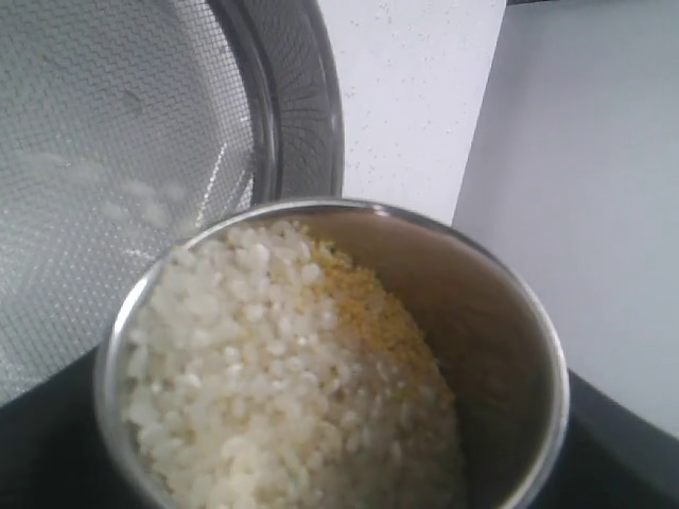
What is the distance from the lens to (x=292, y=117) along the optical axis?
0.860ft

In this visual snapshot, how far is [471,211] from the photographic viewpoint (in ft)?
3.311

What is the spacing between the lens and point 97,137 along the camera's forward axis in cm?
20.6

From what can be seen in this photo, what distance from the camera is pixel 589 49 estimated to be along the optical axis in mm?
1017

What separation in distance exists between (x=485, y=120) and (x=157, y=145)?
0.941 m

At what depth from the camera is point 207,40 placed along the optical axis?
0.785 ft

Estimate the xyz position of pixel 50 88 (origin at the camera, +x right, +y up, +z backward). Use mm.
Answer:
(-103, 51, -189)

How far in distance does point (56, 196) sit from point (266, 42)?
113mm

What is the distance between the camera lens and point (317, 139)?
0.834 feet

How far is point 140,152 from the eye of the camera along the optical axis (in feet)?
0.732

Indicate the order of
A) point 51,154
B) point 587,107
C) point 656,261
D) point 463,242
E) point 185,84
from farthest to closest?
point 587,107
point 656,261
point 185,84
point 51,154
point 463,242

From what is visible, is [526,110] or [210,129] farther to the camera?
[526,110]

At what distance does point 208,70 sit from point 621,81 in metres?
0.941

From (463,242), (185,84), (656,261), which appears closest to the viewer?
(463,242)

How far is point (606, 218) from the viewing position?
2.892 feet

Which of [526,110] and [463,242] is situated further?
[526,110]

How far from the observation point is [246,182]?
0.278m

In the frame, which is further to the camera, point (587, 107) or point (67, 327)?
point (587, 107)

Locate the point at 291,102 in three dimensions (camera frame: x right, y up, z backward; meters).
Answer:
(-0.023, 0.063, -0.257)

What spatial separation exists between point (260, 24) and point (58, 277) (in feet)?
0.444

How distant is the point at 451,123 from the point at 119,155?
35.4 cm

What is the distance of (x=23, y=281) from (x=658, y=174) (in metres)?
0.937

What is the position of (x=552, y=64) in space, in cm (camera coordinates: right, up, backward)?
(42.4, 33.1, -104.5)
